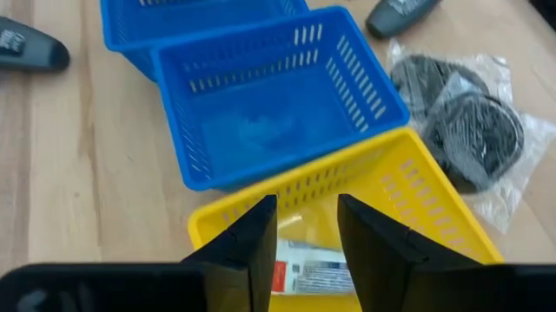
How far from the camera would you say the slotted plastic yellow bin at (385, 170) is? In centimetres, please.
Roughly 20.9 cm
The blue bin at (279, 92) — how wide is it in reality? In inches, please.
Roughly 6.0 in
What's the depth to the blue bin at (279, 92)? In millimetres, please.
Roughly 253 mm
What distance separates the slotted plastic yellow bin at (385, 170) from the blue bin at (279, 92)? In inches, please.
Roughly 4.5 in
